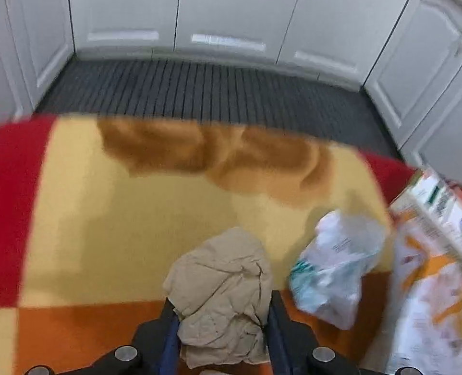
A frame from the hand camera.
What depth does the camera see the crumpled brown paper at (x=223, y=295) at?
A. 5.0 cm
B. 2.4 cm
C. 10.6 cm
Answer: C. 10.6 cm
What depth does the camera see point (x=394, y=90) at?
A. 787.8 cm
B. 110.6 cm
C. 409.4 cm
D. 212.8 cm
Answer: B. 110.6 cm
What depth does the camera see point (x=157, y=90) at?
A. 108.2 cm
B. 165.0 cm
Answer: A. 108.2 cm
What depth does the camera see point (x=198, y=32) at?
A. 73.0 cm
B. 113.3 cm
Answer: B. 113.3 cm
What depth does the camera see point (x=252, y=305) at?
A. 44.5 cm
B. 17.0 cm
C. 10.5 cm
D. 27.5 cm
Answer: C. 10.5 cm
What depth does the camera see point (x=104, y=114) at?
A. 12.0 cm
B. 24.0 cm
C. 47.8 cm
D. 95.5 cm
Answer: D. 95.5 cm
